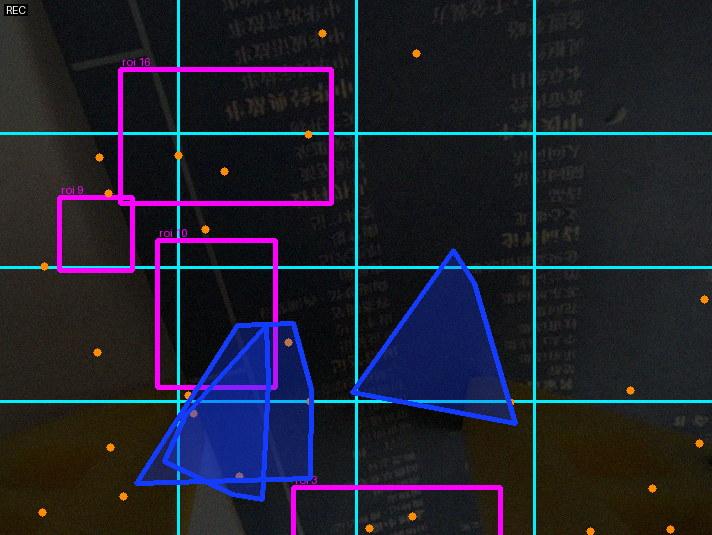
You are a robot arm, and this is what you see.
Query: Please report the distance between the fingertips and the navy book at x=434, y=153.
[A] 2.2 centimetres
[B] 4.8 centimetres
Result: [B] 4.8 centimetres
